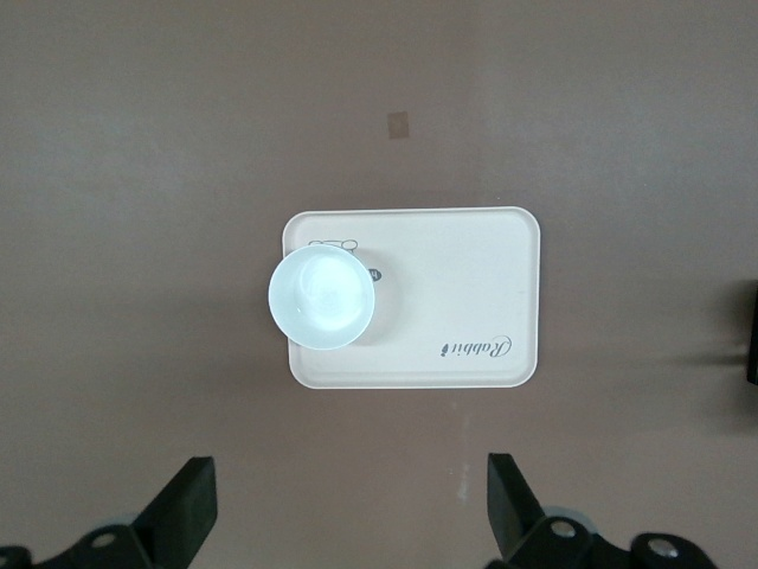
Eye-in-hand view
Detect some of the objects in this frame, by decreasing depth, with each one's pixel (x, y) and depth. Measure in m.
1. white rectangular tray: [457, 289]; 0.556 m
2. white bowl: [321, 296]; 0.550 m

